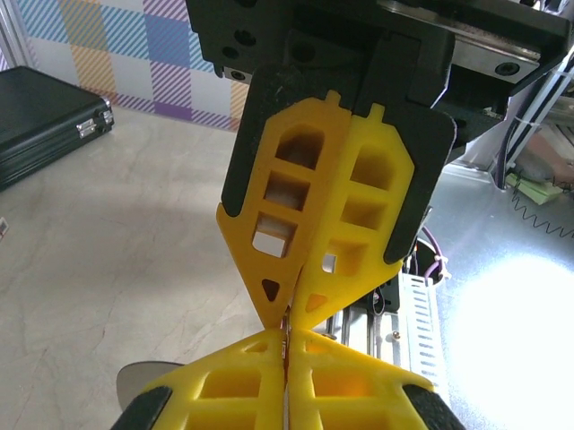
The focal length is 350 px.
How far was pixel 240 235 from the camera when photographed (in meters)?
0.089

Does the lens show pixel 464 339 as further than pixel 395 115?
Yes

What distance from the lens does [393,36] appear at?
0.084 metres

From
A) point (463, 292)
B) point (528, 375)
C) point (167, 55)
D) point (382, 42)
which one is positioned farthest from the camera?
point (167, 55)

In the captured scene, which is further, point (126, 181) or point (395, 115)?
point (126, 181)

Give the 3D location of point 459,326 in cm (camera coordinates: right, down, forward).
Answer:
(22.4, 13.9, 44.1)

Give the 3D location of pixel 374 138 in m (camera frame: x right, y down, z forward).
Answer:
(0.022, -0.019, 0.085)

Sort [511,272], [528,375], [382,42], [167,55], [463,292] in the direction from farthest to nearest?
[167,55], [511,272], [463,292], [528,375], [382,42]

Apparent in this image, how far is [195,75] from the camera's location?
72.5 centimetres

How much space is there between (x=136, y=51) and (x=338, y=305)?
30.89 inches

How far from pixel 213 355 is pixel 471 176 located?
744mm

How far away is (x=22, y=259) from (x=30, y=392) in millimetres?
172

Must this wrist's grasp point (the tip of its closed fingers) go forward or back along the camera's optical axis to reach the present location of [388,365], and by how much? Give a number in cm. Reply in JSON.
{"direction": "back", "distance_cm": 2.1}

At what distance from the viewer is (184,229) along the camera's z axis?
19.58 inches

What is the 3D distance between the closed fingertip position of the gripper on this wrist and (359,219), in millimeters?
40

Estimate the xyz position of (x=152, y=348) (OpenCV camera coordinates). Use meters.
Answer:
(-0.136, 0.139, 0.370)

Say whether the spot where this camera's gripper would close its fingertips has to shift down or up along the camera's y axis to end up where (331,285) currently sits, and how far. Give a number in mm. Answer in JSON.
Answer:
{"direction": "up", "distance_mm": 17}

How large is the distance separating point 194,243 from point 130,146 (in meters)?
0.259

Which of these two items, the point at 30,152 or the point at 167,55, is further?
the point at 167,55

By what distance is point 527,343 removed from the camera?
0.435 m

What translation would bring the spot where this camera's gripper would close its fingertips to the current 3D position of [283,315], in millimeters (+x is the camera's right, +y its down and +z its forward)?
(0, -8, 2)

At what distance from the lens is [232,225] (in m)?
0.089

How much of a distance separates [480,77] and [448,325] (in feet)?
1.329

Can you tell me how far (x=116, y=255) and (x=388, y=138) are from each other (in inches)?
17.36

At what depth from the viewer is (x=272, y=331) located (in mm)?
87

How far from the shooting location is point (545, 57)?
95 mm

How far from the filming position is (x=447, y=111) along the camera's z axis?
114 mm
